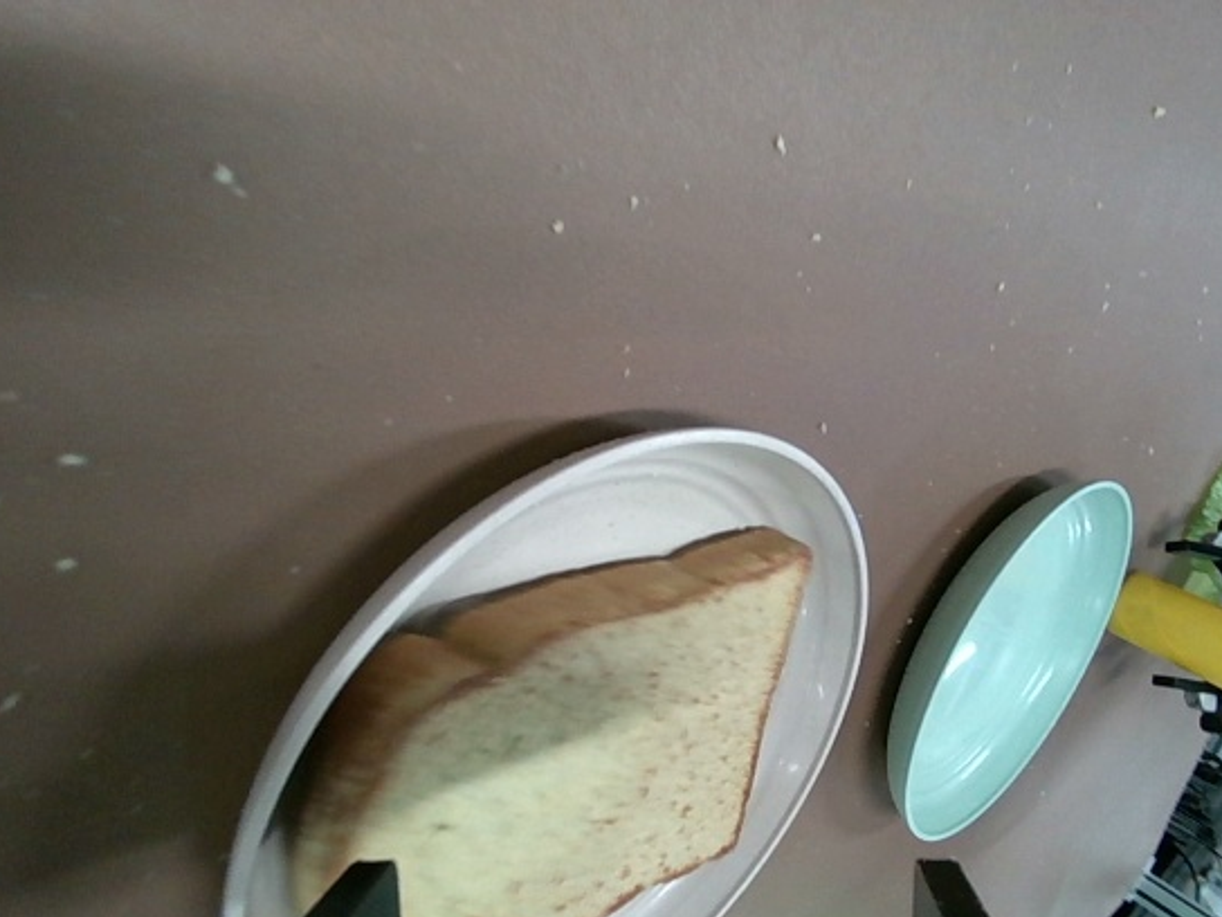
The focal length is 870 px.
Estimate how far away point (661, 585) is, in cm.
22.7
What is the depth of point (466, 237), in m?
0.169
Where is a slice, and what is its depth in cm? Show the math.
Pixel: (555, 763)
Endpoints: (295, 872), (779, 668)
Span in the image = √((779 − 295)² + (872 − 668)²) = 525 px
Physical span ≈ 14.2 cm
Distance from the camera = focal length × physical span ÷ span in the image = 870 × 14.2 ÷ 525 = 23.5 cm
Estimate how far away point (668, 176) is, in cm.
19.7
